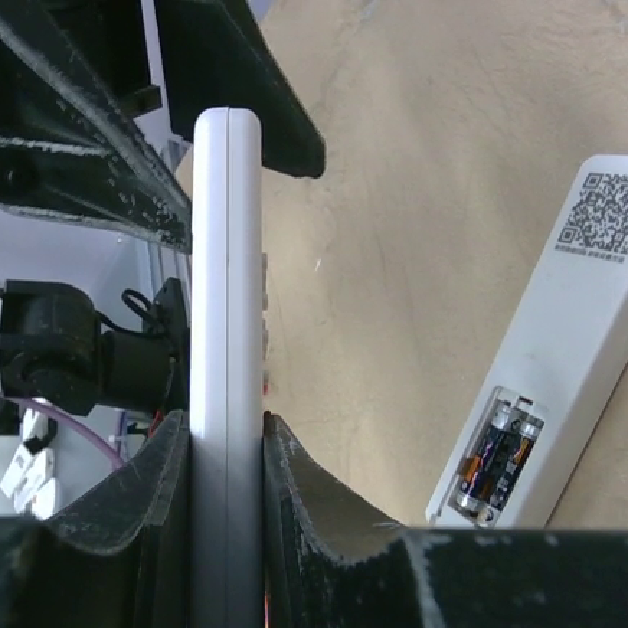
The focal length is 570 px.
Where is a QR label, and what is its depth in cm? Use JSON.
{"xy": [607, 216], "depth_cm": 18.7}
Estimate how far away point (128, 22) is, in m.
0.211
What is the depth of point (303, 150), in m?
0.187
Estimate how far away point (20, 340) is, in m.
0.396
